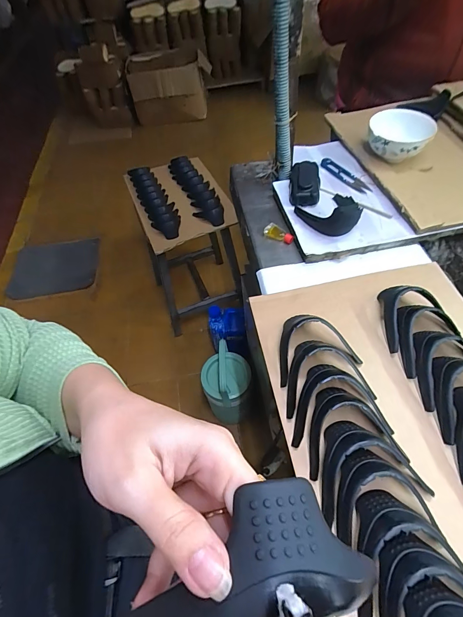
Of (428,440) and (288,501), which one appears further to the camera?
(428,440)

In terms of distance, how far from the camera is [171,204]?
106.4cm

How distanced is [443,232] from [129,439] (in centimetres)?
56.6

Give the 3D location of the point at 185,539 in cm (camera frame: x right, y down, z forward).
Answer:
(-1.9, 9.5, 13.1)

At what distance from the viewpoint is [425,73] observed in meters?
0.722

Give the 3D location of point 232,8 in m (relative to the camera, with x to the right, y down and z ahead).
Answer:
(0.009, -1.891, 1.999)

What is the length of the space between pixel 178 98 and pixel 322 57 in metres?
1.050

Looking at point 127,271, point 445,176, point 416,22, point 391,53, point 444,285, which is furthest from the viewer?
point 127,271

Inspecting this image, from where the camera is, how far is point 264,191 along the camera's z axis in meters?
0.634

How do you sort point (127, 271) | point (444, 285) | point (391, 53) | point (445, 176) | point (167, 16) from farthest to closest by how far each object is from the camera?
point (167, 16)
point (127, 271)
point (391, 53)
point (445, 176)
point (444, 285)

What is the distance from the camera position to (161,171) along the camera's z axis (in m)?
1.172

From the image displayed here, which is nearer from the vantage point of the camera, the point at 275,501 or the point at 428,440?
the point at 275,501

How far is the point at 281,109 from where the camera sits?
509 mm

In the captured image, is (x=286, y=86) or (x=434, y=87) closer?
(x=286, y=86)

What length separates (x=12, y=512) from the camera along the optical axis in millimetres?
177

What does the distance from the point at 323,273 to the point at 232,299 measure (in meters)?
0.818

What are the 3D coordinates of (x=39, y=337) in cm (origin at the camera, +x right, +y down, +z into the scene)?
(-17.3, 2.7, 28.6)

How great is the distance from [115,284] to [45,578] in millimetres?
1556

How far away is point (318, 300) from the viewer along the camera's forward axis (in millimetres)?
455

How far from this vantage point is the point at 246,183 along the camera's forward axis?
0.671 meters

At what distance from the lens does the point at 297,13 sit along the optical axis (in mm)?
429

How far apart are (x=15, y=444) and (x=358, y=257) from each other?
19.57 inches

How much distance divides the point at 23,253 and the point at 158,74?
55.92 inches
